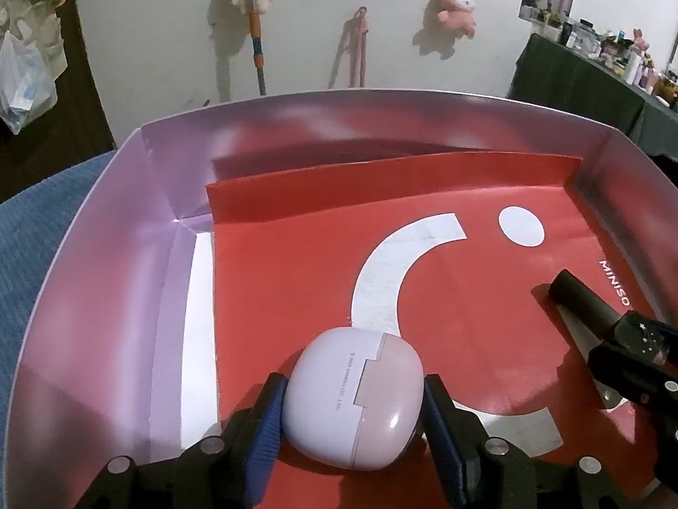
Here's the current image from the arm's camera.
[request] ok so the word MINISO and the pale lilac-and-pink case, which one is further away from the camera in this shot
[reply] The word MINISO
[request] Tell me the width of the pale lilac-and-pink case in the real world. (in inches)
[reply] Around 1.8 inches
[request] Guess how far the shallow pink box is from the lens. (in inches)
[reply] Around 3.7 inches
